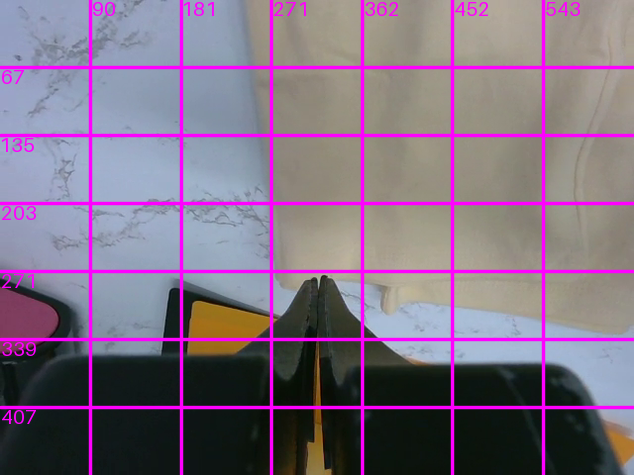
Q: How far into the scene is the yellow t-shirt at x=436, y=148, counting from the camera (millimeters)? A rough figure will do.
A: 196
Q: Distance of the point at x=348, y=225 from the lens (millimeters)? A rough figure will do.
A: 226
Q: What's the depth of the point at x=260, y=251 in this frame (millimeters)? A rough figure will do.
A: 250
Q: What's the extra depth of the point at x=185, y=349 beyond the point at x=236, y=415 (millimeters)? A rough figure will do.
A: 262
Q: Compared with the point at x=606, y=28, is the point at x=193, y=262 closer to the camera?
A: No
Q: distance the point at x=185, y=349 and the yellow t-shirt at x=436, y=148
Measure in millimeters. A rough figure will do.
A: 229
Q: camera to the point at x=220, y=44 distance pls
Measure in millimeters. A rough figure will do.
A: 192
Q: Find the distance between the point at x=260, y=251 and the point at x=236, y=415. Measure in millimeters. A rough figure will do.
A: 221
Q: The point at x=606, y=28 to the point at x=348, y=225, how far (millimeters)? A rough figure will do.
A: 146
